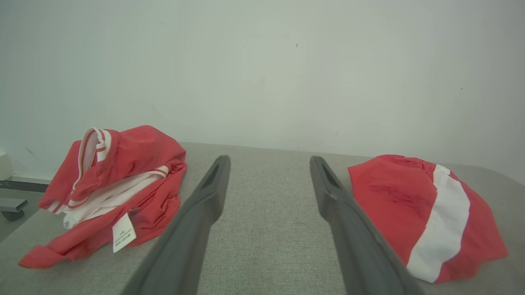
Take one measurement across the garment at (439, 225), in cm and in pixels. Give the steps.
Actual size ≈ 19.6 cm
Endpoints: (387, 155), (475, 274)
Size in pixels = √((475 - 387)² + (274 - 155)²) = 148 px
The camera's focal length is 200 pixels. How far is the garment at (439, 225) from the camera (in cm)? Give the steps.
Distance = focal length · actual size / size in pixels = 200 · 19.6 / 148 = 26.5 cm
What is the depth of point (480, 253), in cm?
20.8
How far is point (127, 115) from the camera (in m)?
0.608
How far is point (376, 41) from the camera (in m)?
0.552
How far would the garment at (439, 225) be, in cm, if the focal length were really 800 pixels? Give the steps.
Distance = focal length · actual size / size in pixels = 800 · 19.6 / 148 = 105.9 cm
